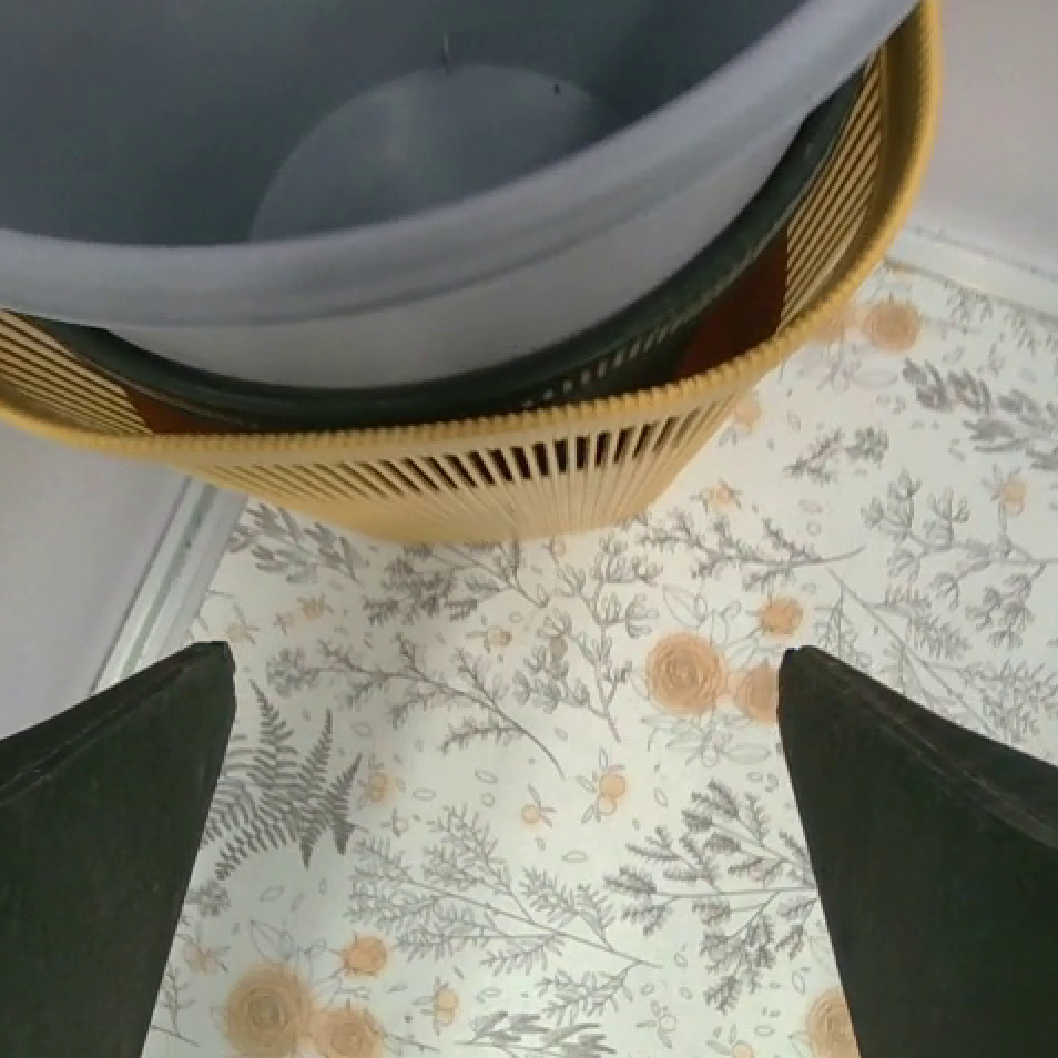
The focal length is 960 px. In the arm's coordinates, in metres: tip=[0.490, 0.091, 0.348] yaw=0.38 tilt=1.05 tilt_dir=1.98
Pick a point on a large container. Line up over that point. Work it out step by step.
Large container: pixel (338, 189)
Going straight down, the gripper lands at: (550, 695)
Offset right in the picture ≈ -0.091 m
Offset up in the picture ≈ 0.215 m
Picture right, in the arm's axes = (cos(yaw), sin(yaw)) = (cos(0.38), sin(0.38)) = (0.929, 0.371)
Picture up, in the arm's axes = (-sin(yaw), cos(yaw)) = (-0.371, 0.929)
Move = offset right × picture right + offset up × picture up = -0.091 × (0.929, 0.371) + 0.215 × (-0.371, 0.929) = (-0.164, 0.166) m
New position = tip + move = (0.490, 0.091) + (-0.164, 0.166) = (0.326, 0.257) m
Length of the move = √((-0.164)² + 0.166²) = 0.233 m
Lined up before the move (within 0.02 m)? 0.233 ≥ 0.02, so no
